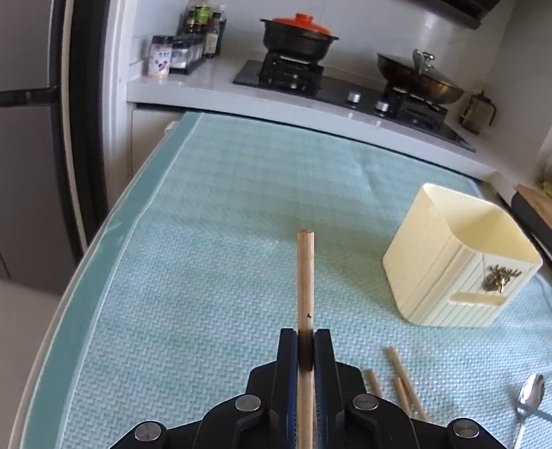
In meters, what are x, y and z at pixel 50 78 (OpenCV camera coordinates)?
(-0.545, -0.363, 0.581)

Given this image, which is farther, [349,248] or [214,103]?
[214,103]

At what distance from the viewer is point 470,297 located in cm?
31.0

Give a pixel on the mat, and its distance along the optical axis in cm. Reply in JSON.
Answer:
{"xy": [200, 276], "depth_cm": 34.1}

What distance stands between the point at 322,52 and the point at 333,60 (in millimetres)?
302

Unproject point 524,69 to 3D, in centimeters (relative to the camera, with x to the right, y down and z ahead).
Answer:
(93.2, -63.5, 87.1)

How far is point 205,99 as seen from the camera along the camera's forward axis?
0.699m

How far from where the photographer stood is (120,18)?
521 millimetres

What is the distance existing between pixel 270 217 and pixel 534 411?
0.445 metres

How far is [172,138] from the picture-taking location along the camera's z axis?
0.590m

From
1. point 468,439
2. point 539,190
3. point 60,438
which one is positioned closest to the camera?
point 468,439

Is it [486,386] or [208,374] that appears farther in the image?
[486,386]

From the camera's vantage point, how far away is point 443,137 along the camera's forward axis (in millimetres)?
848

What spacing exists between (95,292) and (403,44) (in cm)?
131.3

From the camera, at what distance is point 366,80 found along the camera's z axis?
118.0 centimetres

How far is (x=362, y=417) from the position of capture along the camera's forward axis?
7.0 cm

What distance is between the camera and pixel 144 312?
0.946 ft

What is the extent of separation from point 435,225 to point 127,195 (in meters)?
0.395
